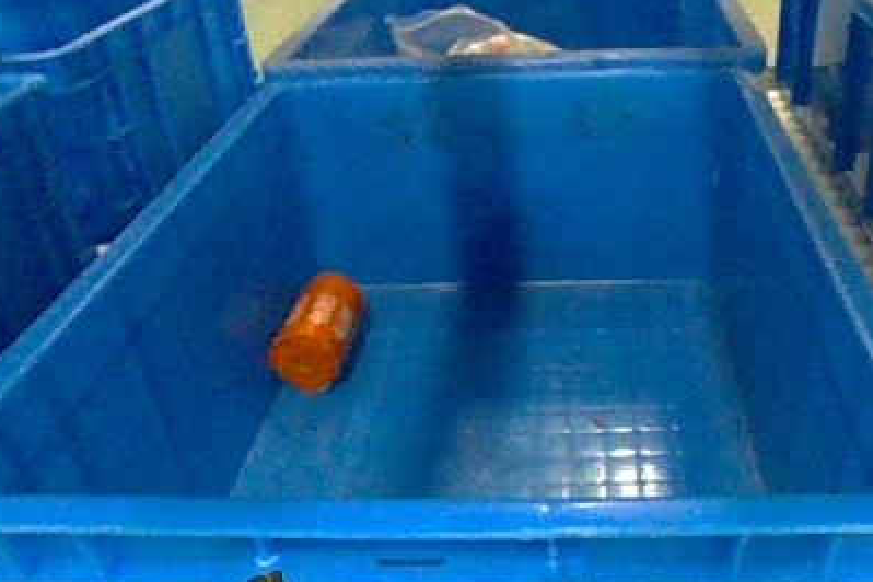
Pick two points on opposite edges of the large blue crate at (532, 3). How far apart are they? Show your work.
Real size ≈ 34.3 cm
Endpoints: (324, 7), (735, 1)
Apparent size = sqrt((735 - 324)^2 + (7 - 1)^2) = 411 px
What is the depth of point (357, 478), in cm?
51.0
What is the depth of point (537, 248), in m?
0.65
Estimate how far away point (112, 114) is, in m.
0.73
